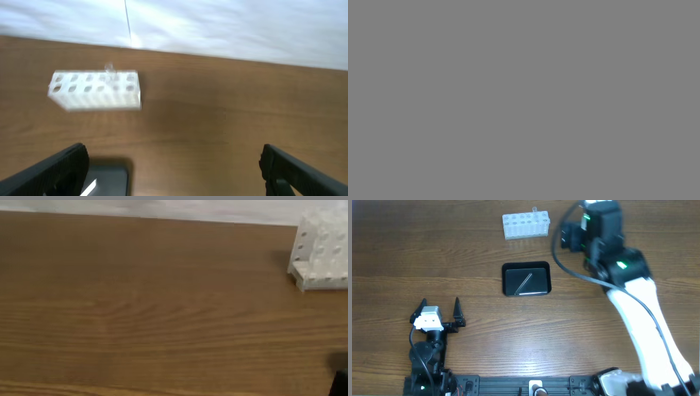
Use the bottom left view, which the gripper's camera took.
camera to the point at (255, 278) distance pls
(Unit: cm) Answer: Estimated at 48.2 centimeters.
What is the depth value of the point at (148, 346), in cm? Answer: About 36.3 centimeters.
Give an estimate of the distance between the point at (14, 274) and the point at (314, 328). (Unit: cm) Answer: I'd say 38.3 centimeters.
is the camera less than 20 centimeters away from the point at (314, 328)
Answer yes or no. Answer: No
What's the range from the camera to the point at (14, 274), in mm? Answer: Approximately 454 millimeters.
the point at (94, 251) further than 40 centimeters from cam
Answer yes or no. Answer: Yes
